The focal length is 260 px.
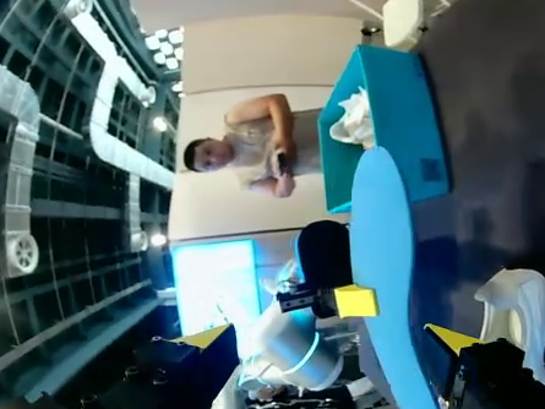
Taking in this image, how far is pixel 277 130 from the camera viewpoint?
1187mm

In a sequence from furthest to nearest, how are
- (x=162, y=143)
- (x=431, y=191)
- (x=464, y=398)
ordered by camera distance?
1. (x=162, y=143)
2. (x=431, y=191)
3. (x=464, y=398)

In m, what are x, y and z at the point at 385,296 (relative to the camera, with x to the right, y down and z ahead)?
(0.079, 0.066, 0.163)

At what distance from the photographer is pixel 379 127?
380mm

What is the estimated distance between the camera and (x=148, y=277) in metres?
5.43

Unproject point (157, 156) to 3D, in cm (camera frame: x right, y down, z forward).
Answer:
(-270.4, -115.3, 551.3)

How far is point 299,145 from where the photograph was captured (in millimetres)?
1206

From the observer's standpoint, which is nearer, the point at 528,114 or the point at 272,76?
the point at 528,114

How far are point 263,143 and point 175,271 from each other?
1.20m

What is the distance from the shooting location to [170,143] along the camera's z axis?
221.63 inches

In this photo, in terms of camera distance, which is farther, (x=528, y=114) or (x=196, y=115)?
(x=196, y=115)

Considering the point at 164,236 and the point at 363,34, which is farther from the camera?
the point at 164,236

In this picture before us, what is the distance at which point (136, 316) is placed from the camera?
14.697 feet

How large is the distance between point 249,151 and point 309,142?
0.997 feet

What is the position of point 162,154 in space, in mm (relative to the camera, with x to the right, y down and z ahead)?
(-2626, -1194, 5625)

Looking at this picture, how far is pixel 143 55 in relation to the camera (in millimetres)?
4295

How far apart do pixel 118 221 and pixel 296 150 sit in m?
4.91

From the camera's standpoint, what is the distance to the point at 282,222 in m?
2.04

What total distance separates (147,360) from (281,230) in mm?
1960

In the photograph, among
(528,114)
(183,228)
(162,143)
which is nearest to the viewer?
(528,114)

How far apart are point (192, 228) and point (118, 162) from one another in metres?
3.25

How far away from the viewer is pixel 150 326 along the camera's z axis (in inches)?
189.59

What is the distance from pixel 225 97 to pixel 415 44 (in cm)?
224.3
